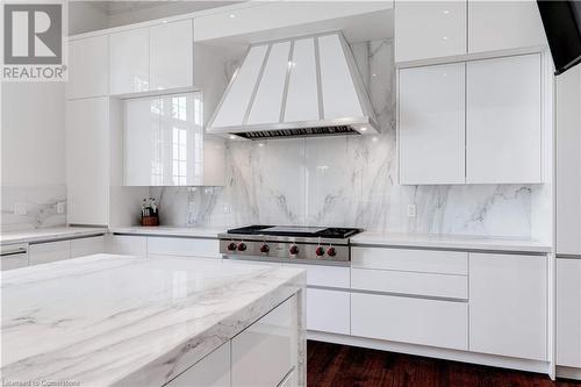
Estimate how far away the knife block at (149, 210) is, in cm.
405.5
